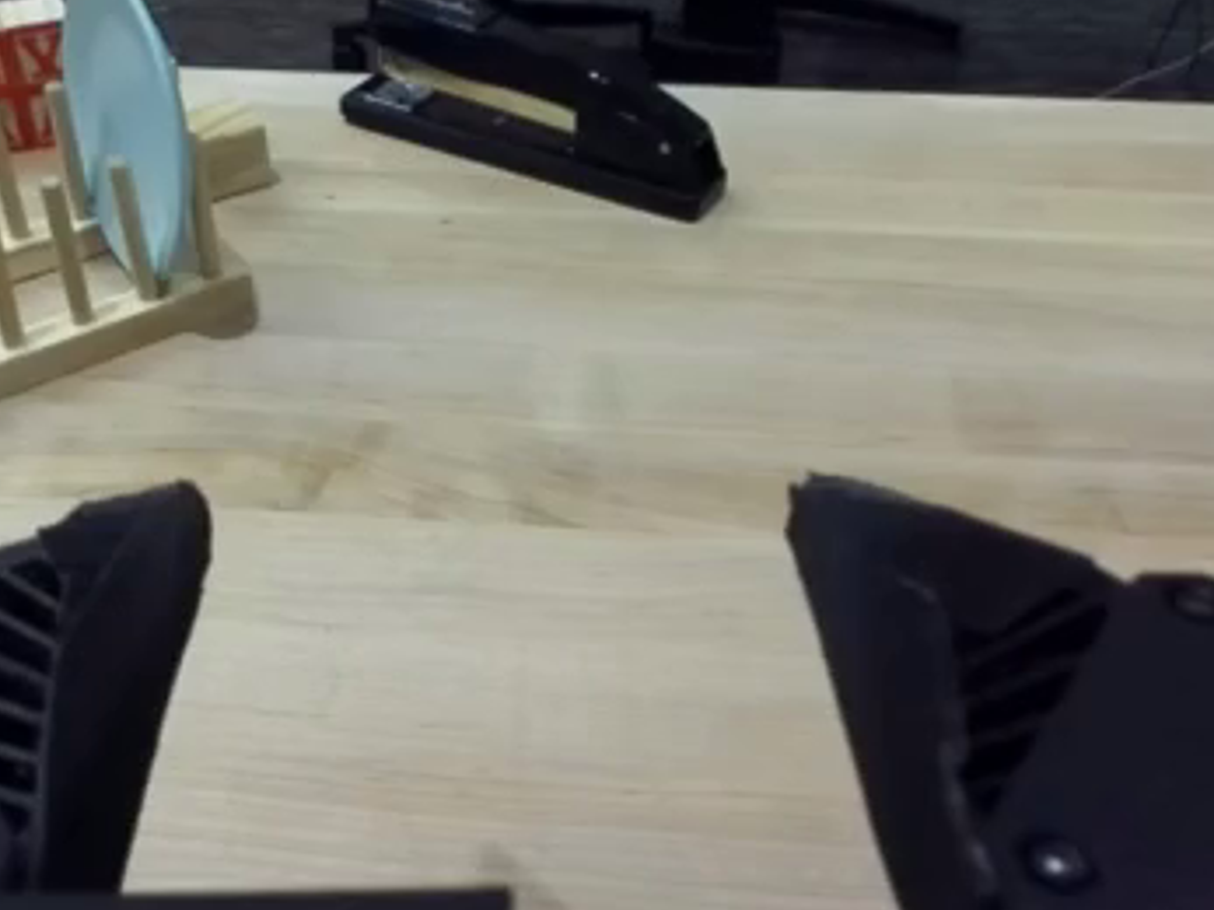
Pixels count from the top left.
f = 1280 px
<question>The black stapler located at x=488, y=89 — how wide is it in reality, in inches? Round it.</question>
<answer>Looks like 2 inches.</answer>
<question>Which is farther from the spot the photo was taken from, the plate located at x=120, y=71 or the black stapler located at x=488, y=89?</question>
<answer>The black stapler, I'd say.</answer>
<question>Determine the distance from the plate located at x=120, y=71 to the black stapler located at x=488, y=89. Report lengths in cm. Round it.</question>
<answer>Estimated: 18 centimetres.</answer>
